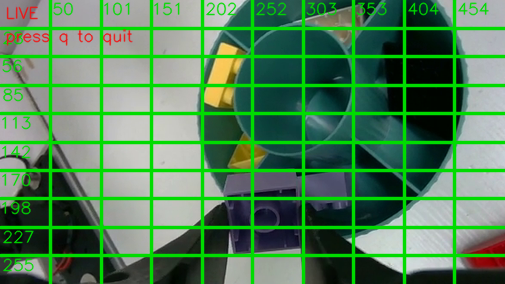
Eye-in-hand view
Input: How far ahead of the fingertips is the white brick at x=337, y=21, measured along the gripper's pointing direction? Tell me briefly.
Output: Close to 0.133 metres.
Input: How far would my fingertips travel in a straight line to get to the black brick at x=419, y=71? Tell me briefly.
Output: Looks like 0.118 metres.
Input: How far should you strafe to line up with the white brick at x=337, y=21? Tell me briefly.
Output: Probably 0.045 metres to the right.
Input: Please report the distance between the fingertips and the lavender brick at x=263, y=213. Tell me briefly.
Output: Estimated at 0.002 metres.
